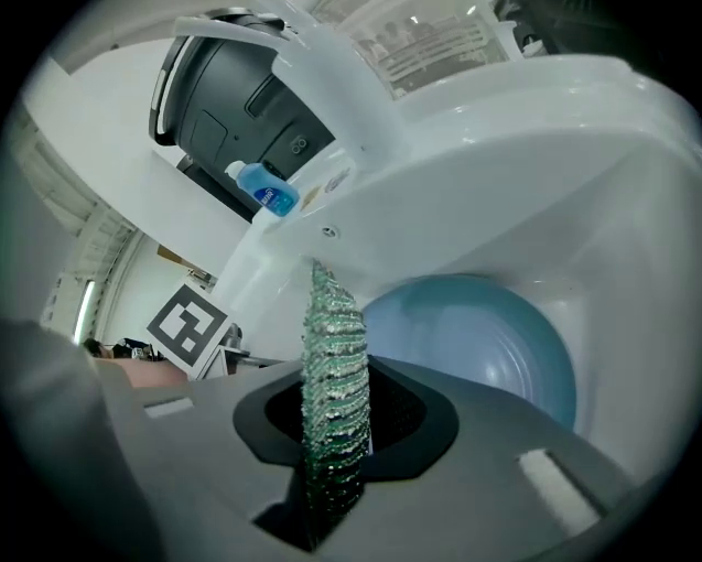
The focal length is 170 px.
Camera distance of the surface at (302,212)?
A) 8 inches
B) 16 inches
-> A
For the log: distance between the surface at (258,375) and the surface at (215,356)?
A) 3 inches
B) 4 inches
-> A
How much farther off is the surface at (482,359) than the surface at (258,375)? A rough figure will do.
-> 2 inches
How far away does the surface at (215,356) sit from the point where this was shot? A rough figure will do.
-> 4 inches
